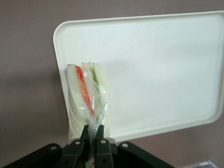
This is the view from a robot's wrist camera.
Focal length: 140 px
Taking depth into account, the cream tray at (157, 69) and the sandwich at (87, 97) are 0.195 meters apart.
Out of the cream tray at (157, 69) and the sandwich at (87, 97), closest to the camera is the sandwich.
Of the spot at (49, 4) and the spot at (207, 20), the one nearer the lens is the spot at (49, 4).
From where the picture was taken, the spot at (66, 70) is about 0.271 meters away.
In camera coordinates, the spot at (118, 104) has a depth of 0.309 meters.
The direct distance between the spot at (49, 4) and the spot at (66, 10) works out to 0.029 meters.
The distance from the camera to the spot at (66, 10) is 0.250 meters.
